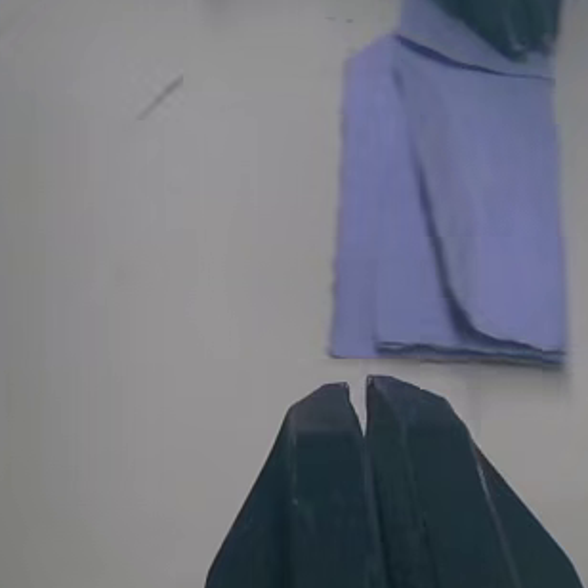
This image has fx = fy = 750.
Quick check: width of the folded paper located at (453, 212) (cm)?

4.4 cm, roughly.

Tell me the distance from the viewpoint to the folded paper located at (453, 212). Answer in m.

About 0.145 m from the camera.

